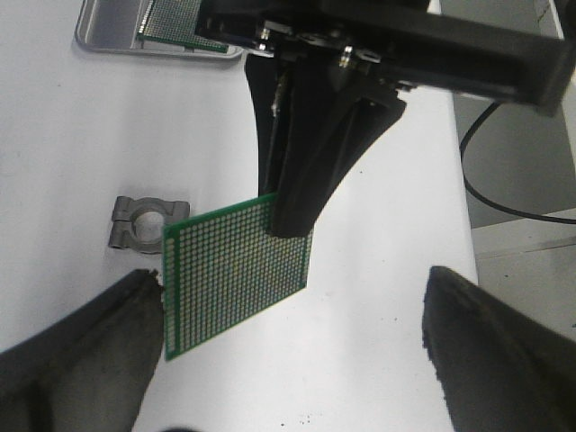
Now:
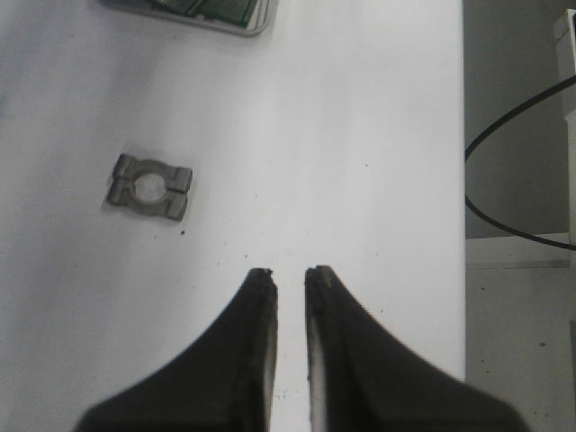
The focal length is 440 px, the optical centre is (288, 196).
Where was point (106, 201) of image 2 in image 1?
[108, 245]
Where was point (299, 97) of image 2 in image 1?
hidden
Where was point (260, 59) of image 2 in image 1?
[244, 82]
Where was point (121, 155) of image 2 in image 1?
[118, 197]
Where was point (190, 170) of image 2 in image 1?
[187, 203]
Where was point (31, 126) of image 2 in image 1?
[29, 179]
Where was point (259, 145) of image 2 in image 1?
[253, 168]
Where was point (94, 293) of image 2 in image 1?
hidden
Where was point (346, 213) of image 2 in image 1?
[347, 226]
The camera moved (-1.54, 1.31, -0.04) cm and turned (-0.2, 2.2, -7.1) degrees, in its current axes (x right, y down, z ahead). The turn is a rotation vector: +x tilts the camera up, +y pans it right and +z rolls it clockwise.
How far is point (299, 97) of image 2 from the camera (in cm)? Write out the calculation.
Match in image 1: hidden, so can't triangulate
Depth ≈ 37.1 cm
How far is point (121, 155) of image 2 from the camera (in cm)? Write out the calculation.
Match in image 1: (118, 197)
Lens distortion: small
Corrected for the turn = (118, 197) rotated by (0.2, -2.2, 7.1) degrees = (100, 173)
Shift in x = 100 - 121 = -21 px
Pixels from centre = 100 - 288 = -188 px
Depth = (focal length × move right - pixels from centre × move ahead) / shift = (440 × (-1.54) - (-188) × (-0.04)) / (-21) = (-677.6 - 7.52) / (-21) = -685.12 / (-21) = 32.6 cm
